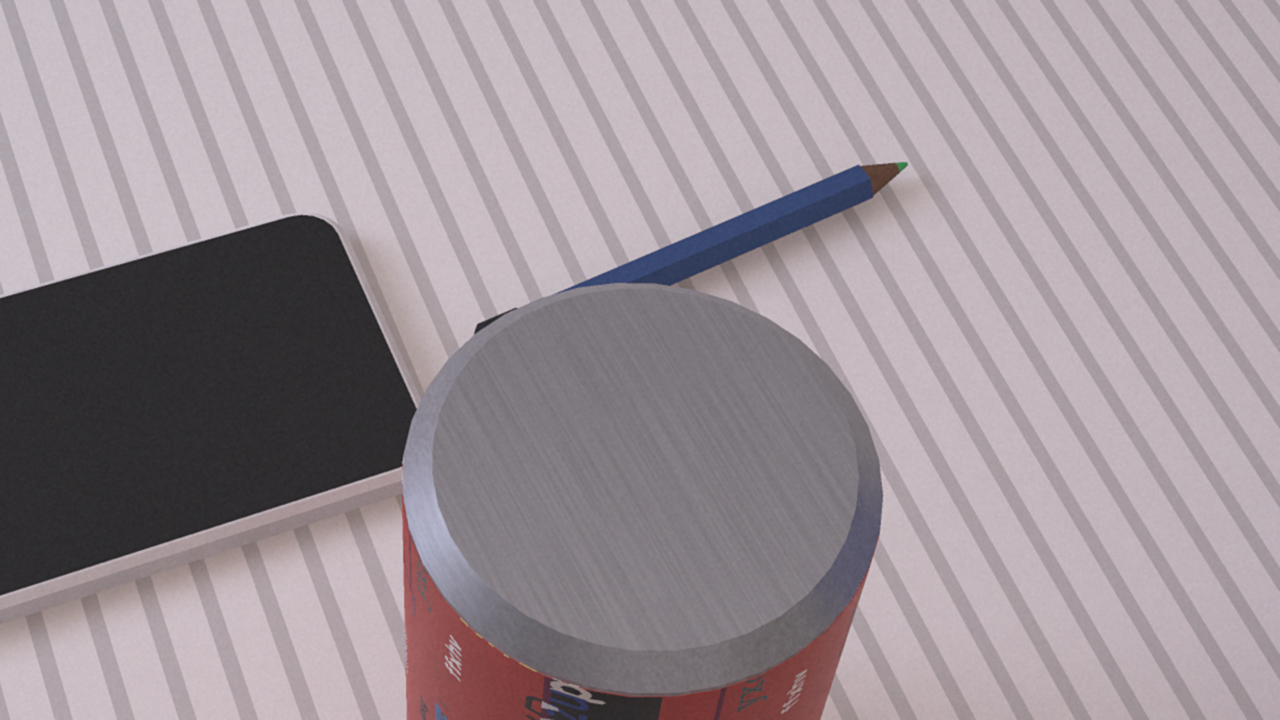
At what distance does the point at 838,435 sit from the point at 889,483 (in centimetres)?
14.4

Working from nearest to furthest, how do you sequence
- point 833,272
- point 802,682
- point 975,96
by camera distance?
point 802,682 < point 833,272 < point 975,96

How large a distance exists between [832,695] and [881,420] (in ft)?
0.211

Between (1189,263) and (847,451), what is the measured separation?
0.206m

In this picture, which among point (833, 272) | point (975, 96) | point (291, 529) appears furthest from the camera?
point (975, 96)

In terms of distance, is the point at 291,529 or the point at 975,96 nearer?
the point at 291,529

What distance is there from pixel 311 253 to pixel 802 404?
0.178 meters

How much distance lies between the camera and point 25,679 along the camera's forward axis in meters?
0.407

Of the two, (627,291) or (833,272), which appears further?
(833,272)

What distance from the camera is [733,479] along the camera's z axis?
299mm

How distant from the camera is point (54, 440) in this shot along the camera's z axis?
1.400 ft

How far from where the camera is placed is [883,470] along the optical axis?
1.468 ft

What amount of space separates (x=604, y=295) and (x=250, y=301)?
153mm

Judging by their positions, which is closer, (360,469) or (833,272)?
(360,469)

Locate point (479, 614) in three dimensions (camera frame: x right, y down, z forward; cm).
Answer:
(-2.1, 3.3, 28.7)

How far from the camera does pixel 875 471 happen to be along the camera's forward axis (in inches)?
12.01

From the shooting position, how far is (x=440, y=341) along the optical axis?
45.7 cm

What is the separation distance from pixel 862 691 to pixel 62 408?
16.4 centimetres

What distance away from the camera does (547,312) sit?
0.312 metres

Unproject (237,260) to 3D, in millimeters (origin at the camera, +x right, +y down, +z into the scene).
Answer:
(-83, -20, 455)

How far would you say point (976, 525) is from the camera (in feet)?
1.449

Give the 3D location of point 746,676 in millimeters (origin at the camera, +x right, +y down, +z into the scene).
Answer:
(14, 41, 286)

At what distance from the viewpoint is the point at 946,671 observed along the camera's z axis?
1.385 feet
